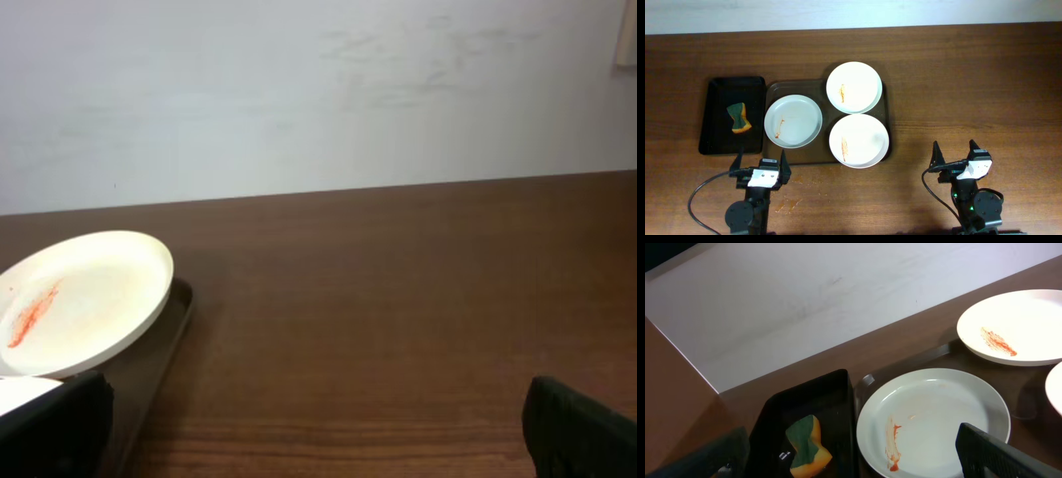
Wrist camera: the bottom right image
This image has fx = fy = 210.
Please estimate how far the sponge @ (806,445) lies ahead of the gripper tips along its pointing axis.
[A] 4.0 cm [B] 2.1 cm [C] 15.2 cm [D] 7.8 cm
-> C
Tell me whether the hand should shift up or down, as the wrist camera sees it, to point at the sponge @ (806,445).
[A] up [B] down
-> B
Looking at the image, is the sponge @ (806,445) situated on the gripper's left or right?
[A] left [B] right
-> A
